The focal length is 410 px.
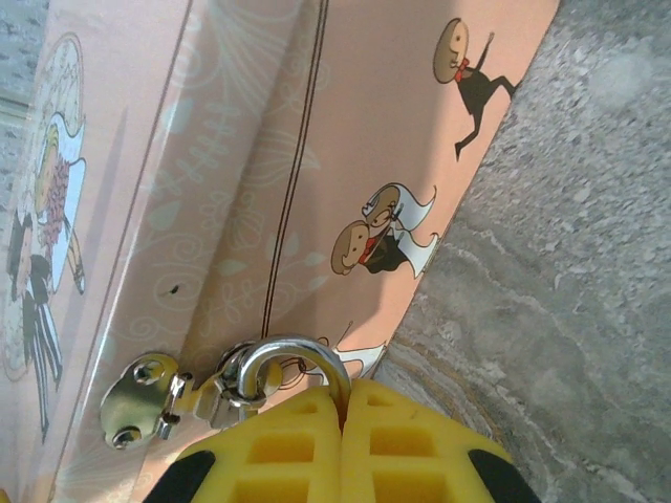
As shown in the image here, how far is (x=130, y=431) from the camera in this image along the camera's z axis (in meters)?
0.08

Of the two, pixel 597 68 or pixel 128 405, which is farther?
pixel 597 68

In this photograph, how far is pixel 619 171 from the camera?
0.09 metres

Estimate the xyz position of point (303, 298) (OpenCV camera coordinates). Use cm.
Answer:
(-0.8, 1.1, 9.6)

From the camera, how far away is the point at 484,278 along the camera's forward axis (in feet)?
0.36

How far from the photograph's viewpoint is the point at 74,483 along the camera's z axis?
0.08 m

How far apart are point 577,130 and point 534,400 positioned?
0.219 ft

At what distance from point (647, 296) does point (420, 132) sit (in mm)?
60

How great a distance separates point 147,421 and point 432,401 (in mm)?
76

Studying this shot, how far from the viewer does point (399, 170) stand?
96mm

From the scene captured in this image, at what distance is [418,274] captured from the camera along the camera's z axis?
0.404ft

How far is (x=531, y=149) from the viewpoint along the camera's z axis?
0.350 feet

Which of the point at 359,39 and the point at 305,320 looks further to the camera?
the point at 305,320

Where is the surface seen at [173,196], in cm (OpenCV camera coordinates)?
(-2.6, -0.9, 6.4)

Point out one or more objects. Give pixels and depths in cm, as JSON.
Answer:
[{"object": "pink tin", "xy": [210, 157], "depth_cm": 6.5}, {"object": "hasp", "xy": [147, 400], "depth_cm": 7.7}]

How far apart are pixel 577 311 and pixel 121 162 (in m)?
0.10

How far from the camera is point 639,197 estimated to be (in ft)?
0.29
